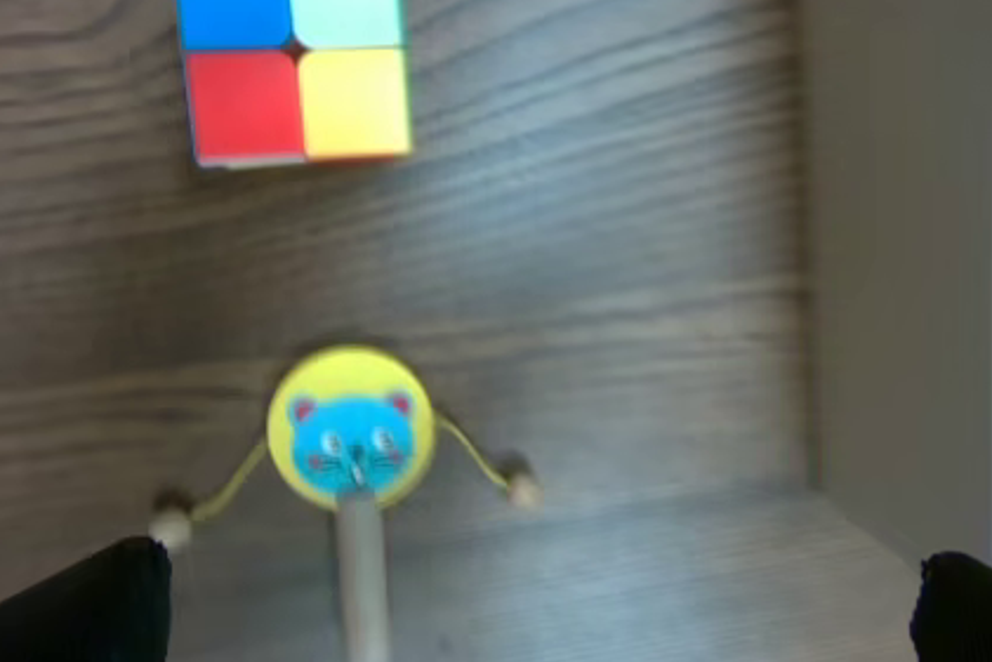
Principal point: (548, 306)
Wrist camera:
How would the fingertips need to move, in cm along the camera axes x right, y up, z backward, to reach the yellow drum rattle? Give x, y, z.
-5.8, -0.1, -13.7
